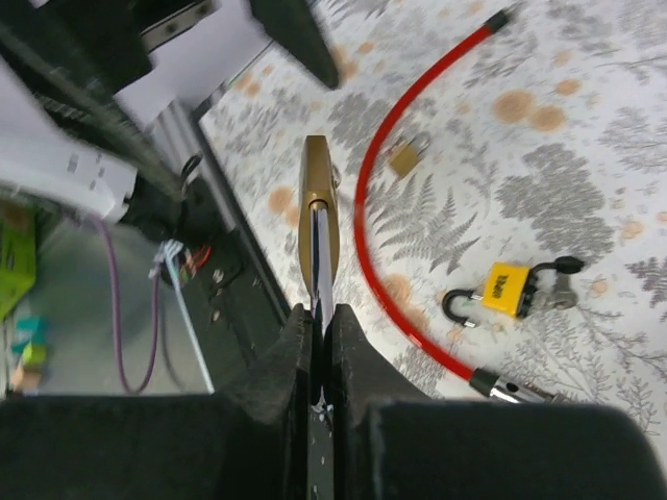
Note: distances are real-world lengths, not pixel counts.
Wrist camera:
How distant is the spot at pixel (177, 104) from the spot at pixel (383, 297)? -> 558 millimeters
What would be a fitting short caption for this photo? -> Robot gripper above padlocks on a patterned tabletop
In three-dimensional space, how far apart are the shackle at (322, 260) and the yellow padlock at (503, 288)? -> 309 millimeters
Work out how far the spot at pixel (139, 31) is from the spot at pixel (624, 301). -> 406 millimeters
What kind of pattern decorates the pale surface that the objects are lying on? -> Ferns, leafy sprigs and orange-tan spots
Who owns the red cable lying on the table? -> The photo can't tell us that
What's the length of the vector from the spot at pixel (203, 31) to the spot at pixel (630, 130)? -> 648 millimeters
